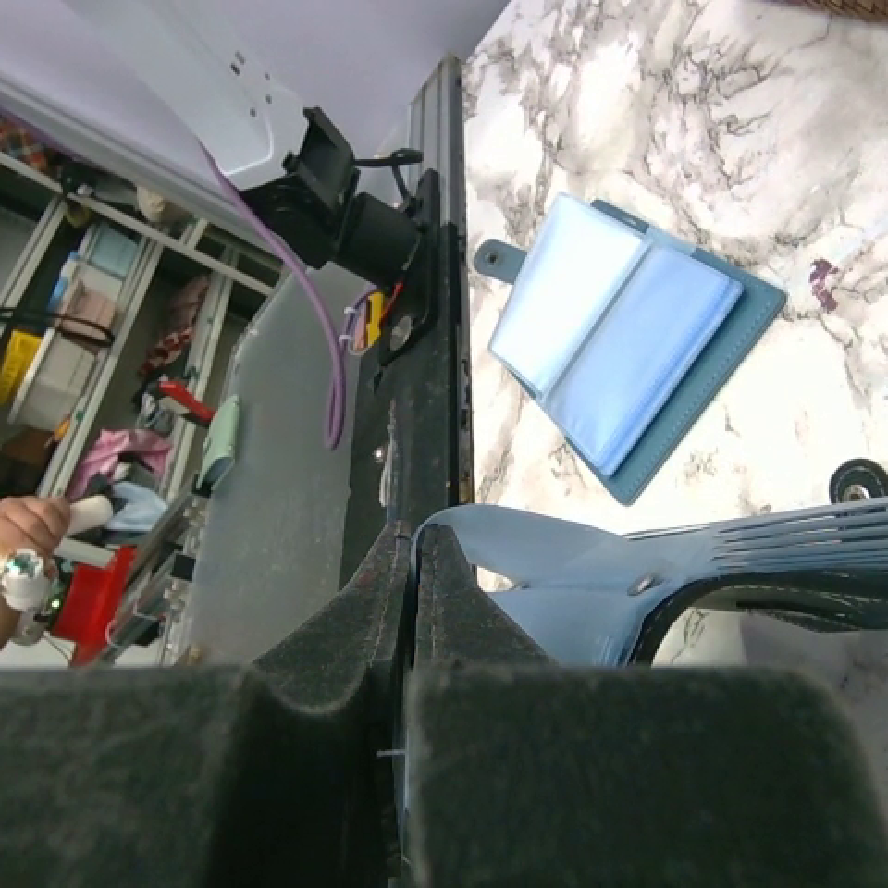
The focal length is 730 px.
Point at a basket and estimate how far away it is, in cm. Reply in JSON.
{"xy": [23, 346], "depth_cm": 219.0}
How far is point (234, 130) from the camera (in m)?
0.478
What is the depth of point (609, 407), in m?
0.318
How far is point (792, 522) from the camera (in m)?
0.180
